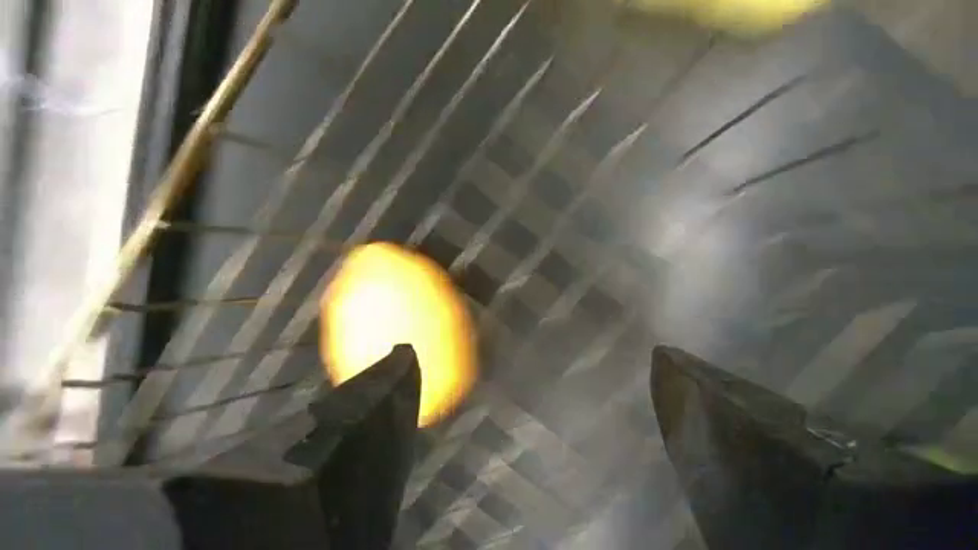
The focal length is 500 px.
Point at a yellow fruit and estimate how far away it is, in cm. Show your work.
Position in the image: (391, 303)
Endpoints: (326, 293), (475, 368)
Size in the image = sqrt((475 - 326)**2 + (368 - 293)**2) = 167 px
Real size ~ 6.8 cm
Distance = focal length * real size / size in the image = 500 * 6.8 / 167 = 20.4 cm
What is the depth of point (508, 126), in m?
0.23
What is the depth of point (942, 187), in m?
0.21
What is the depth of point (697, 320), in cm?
22.9
